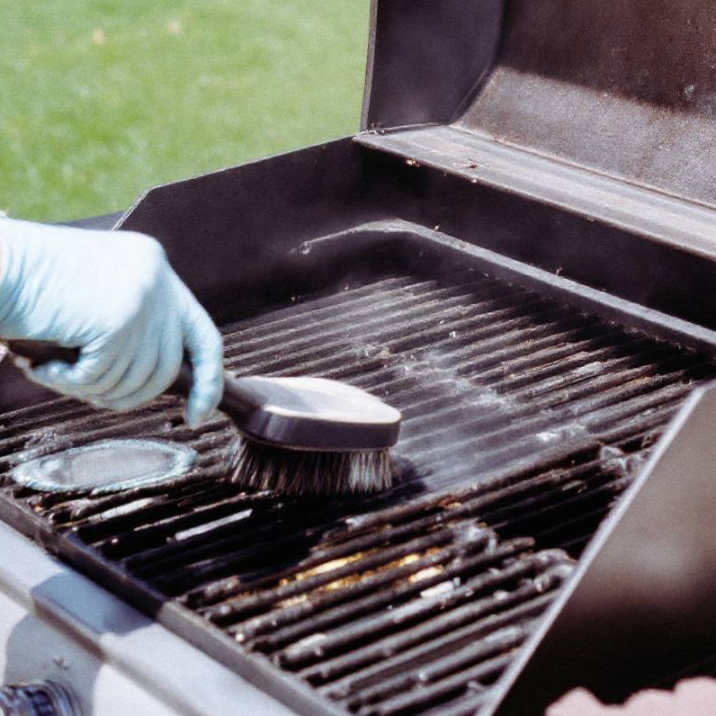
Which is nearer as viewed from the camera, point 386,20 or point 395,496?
point 395,496

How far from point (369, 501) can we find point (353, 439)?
86 mm

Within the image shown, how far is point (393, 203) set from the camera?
2.21 metres

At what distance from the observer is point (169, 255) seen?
1.94m

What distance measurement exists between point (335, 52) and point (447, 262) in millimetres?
5132

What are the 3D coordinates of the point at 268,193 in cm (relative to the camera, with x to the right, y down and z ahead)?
(-13, -23, 205)

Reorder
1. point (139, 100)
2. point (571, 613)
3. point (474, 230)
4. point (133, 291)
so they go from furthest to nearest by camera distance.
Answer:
point (139, 100)
point (474, 230)
point (133, 291)
point (571, 613)

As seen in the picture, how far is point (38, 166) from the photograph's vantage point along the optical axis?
5747mm

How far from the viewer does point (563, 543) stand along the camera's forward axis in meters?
1.55

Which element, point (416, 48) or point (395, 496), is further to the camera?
point (416, 48)

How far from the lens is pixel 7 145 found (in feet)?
19.8

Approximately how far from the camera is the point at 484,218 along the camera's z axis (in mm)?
2100

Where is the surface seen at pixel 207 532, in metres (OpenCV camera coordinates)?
(-0.16, 0.19, 1.58)

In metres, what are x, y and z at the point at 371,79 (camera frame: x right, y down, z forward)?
(0.02, -0.41, 2.19)

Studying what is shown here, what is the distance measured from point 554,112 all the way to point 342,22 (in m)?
5.52

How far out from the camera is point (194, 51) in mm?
7198

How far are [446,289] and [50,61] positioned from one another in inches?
215

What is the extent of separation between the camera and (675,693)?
120 centimetres

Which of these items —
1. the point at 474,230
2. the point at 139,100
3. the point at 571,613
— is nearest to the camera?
the point at 571,613

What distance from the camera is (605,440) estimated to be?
1.70 m

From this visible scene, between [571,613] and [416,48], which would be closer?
[571,613]

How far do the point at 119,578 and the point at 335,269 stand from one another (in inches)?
32.8

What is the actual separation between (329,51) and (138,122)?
1239 millimetres
